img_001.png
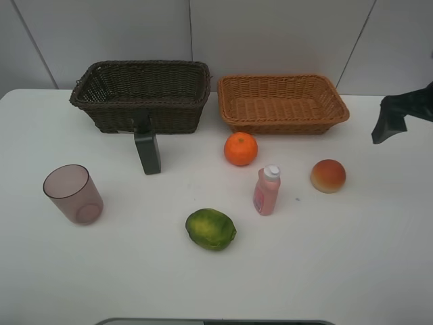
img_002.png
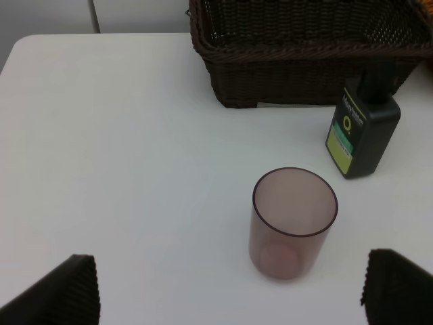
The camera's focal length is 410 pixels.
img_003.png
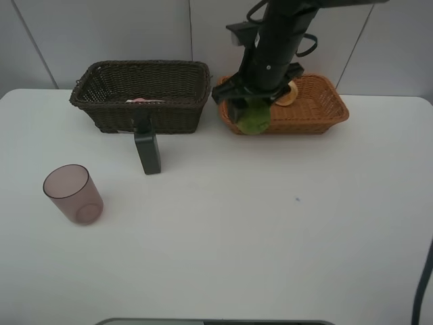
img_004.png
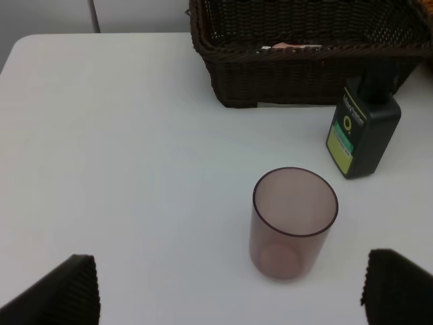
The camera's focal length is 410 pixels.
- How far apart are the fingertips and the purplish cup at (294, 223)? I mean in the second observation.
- roughly 11.1 inches
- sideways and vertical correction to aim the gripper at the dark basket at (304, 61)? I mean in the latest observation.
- right 3.7 inches; up 0.0 inches
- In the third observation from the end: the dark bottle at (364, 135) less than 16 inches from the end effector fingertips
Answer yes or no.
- yes
